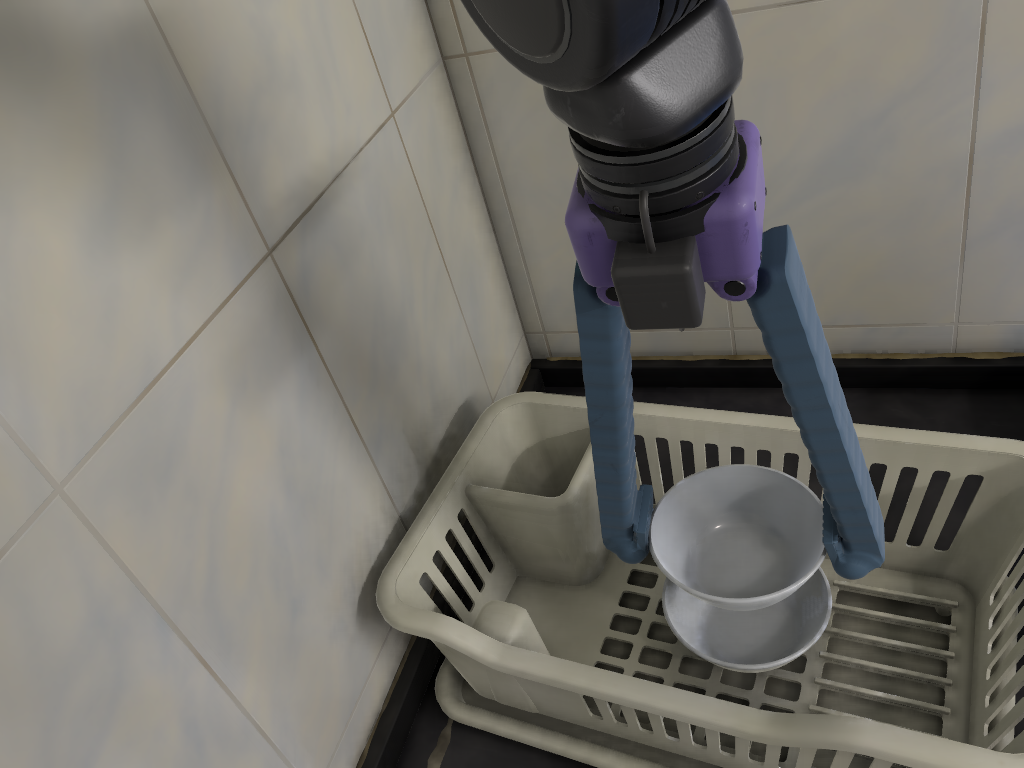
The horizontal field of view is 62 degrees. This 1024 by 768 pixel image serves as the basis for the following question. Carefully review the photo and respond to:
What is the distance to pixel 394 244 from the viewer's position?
0.691 m

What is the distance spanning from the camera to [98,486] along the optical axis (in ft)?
1.385

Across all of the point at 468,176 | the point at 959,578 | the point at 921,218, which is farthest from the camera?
the point at 468,176

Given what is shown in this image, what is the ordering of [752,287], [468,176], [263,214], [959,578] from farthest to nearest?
[468,176] → [959,578] → [263,214] → [752,287]

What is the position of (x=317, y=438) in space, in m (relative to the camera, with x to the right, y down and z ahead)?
(-0.136, 0.038, 0.593)

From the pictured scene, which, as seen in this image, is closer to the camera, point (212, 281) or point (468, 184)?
point (212, 281)

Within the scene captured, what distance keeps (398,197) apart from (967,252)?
0.497 m

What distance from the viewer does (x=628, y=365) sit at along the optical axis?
0.464 meters

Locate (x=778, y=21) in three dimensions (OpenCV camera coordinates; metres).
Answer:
(0.209, -0.284, 0.667)

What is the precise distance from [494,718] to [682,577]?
0.191m

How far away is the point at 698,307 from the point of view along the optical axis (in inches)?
13.40

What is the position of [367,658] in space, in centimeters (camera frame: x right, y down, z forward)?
(-11.1, 21.1, 65.4)

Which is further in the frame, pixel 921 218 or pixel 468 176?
pixel 468 176

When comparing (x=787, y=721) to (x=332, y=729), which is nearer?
(x=787, y=721)

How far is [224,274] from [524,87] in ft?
1.230

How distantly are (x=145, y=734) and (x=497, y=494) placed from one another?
1.051 feet

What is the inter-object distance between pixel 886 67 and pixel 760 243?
0.417 meters

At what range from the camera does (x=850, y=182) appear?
735mm

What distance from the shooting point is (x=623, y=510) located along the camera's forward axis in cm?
55.3

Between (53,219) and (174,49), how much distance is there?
131mm

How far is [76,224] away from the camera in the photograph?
410mm

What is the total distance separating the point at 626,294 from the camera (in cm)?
34.1

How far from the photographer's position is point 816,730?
1.576 feet
